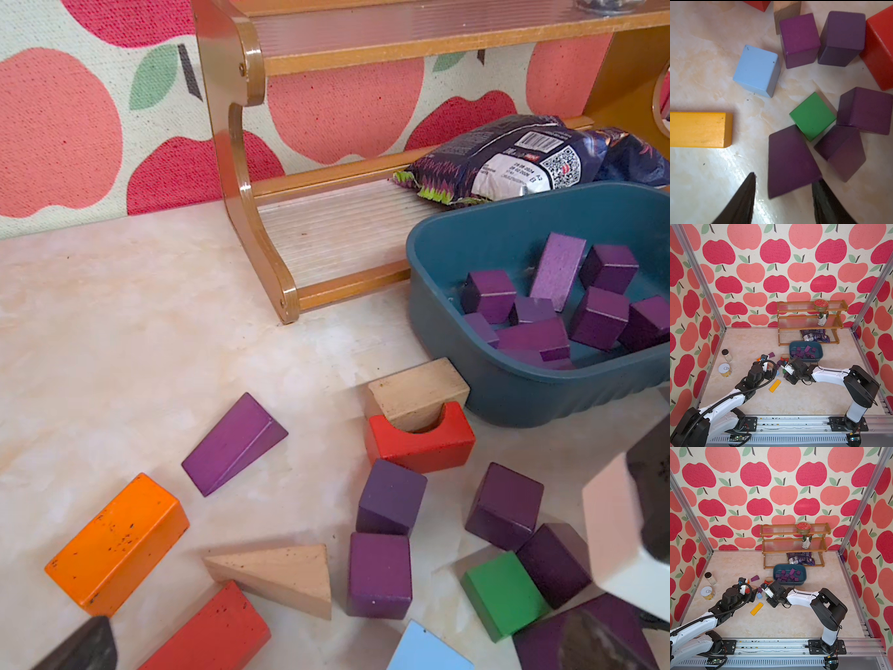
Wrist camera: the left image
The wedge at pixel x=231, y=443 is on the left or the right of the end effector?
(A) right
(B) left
(B)
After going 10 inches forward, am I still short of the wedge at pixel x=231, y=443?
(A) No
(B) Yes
(A)
